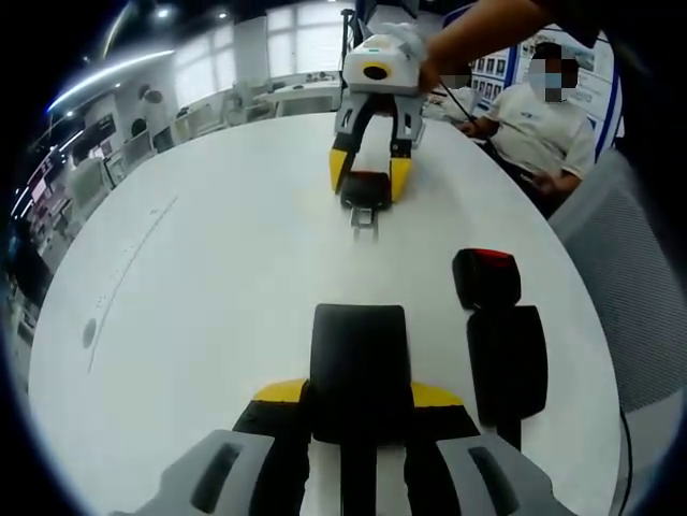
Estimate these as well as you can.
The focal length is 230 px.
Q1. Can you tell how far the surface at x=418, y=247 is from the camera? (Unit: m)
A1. Maybe 0.195 metres.

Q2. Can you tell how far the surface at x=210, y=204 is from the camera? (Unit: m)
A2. Maybe 0.240 metres.

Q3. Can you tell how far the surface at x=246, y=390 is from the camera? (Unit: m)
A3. Maybe 0.118 metres.

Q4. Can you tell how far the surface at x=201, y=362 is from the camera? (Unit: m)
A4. Maybe 0.125 metres.

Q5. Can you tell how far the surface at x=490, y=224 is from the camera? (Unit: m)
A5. Maybe 0.225 metres.

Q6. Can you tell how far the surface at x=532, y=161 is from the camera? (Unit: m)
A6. Maybe 0.569 metres.

